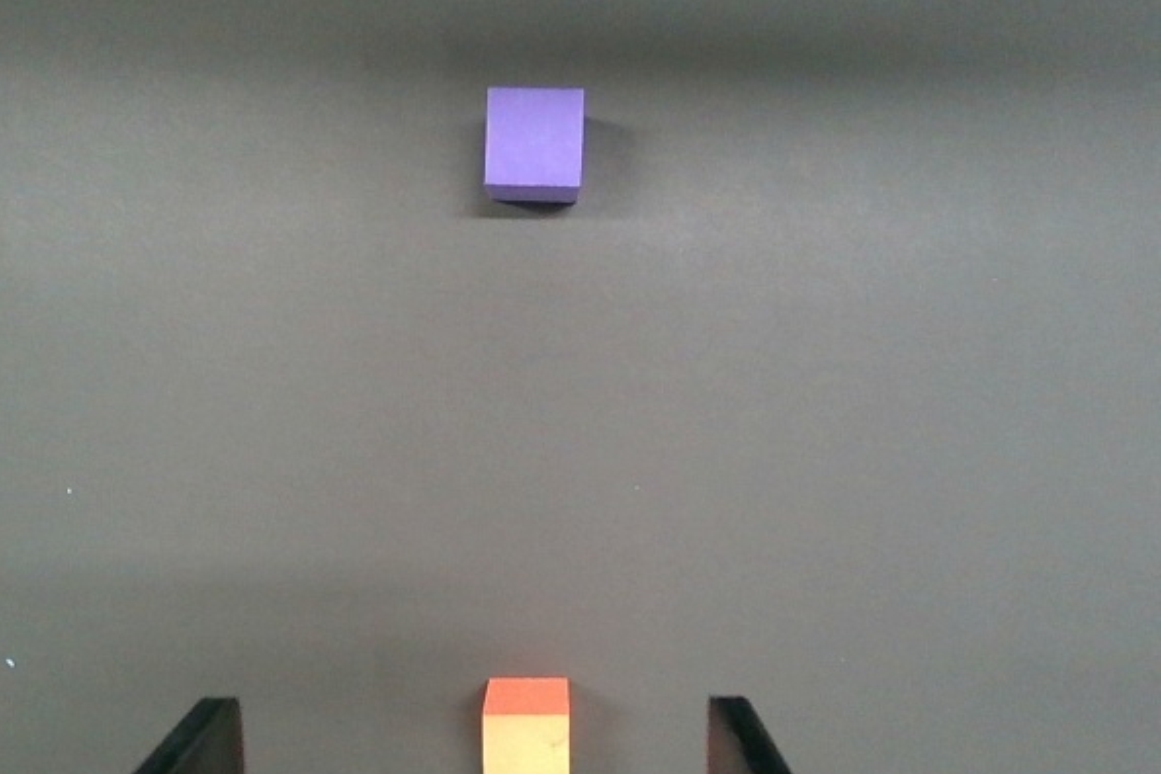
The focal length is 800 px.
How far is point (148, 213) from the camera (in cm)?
57.5
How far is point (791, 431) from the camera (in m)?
0.57
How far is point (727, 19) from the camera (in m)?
0.54
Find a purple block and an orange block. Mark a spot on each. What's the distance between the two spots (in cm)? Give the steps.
Purple block: at (535, 144), depth ≈ 50.3 cm
Orange block: at (529, 740), depth ≈ 55.4 cm
Gap across the image ≈ 39.8 cm
Depth gap = 55.4 - 50.3 = 5.1 cm
Distance = √(gap across the image² + depth gap²) = √(39.8² + 5.1²) = 40.1 cm
